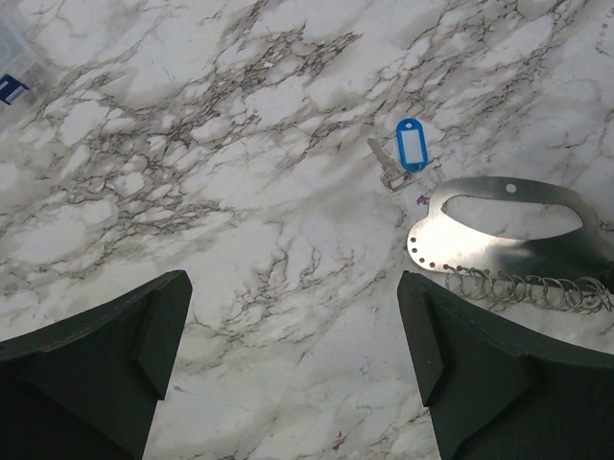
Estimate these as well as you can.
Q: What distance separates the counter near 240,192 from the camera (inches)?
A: 13.3 inches
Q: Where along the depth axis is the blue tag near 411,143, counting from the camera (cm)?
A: 31.6 centimetres
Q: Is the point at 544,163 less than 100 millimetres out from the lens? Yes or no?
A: no
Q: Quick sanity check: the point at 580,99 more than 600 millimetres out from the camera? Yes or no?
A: no
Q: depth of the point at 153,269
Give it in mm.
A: 336 millimetres
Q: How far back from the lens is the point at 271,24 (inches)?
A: 14.5 inches
